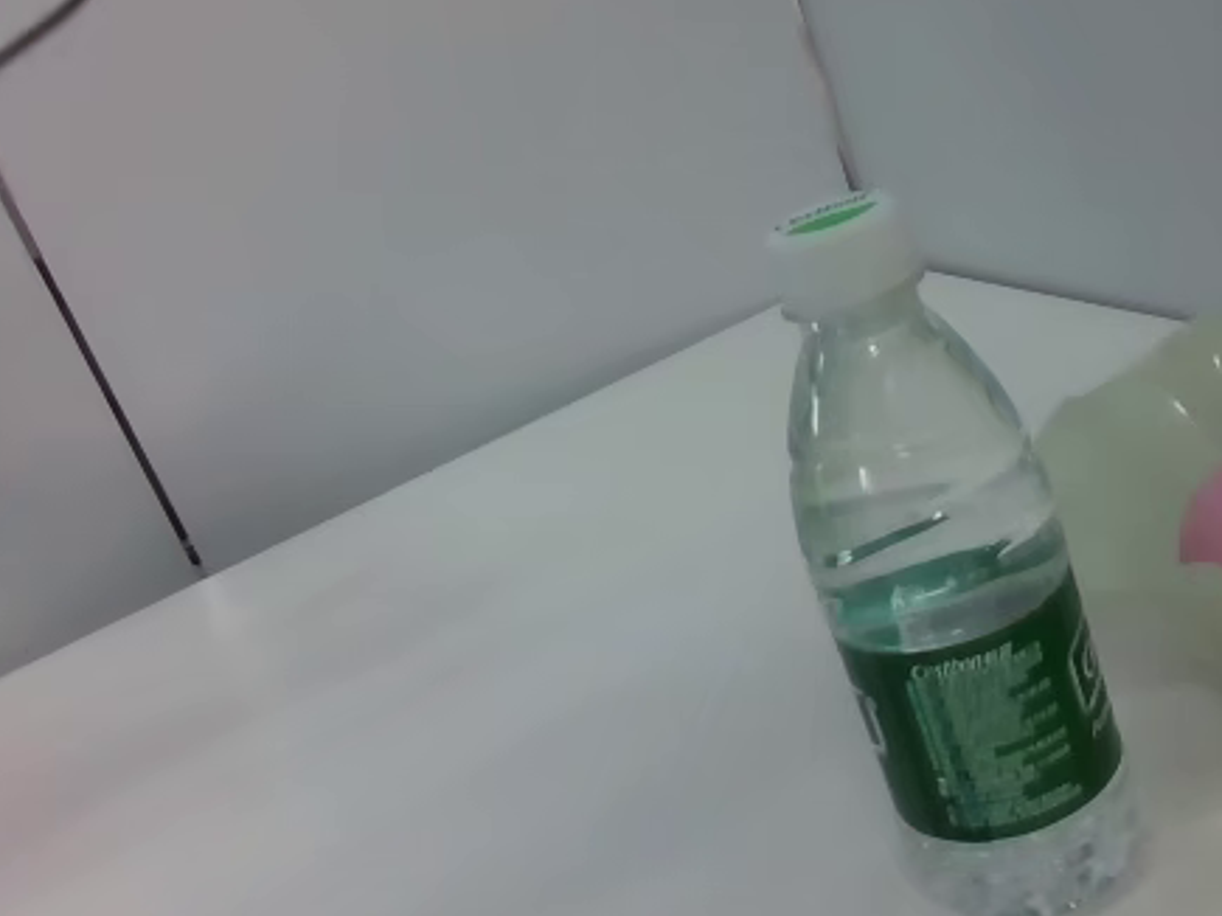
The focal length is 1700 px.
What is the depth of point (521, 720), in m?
0.60
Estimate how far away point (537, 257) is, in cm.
90.7
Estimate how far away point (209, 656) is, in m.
0.75
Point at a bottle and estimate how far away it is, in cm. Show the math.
Location: (962, 594)
Opposite edges: (818, 597), (1060, 523)
Span in the image = sqrt((1060 - 818)^2 + (597 - 523)^2) = 253 px
Actual span ≈ 5.8 cm
Distance = focal length * actual span / span in the image = 1700 * 5.8 / 253 = 39.0 cm
